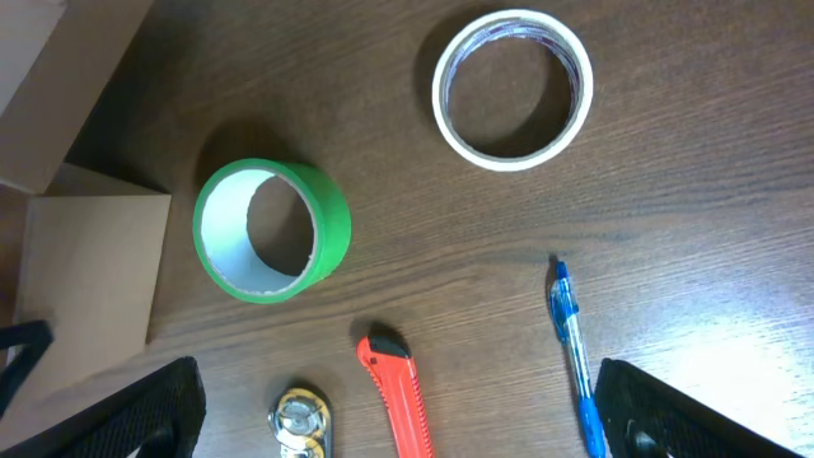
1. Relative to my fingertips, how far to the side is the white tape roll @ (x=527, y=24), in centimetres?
It comes to 7.0 centimetres right.
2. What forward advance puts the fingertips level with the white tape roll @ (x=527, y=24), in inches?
That'd be 7.6 inches.
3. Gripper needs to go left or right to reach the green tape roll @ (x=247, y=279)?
Left!
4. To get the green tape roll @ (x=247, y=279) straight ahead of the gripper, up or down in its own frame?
You'd move down.
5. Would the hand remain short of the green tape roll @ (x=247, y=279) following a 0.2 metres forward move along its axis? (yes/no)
No
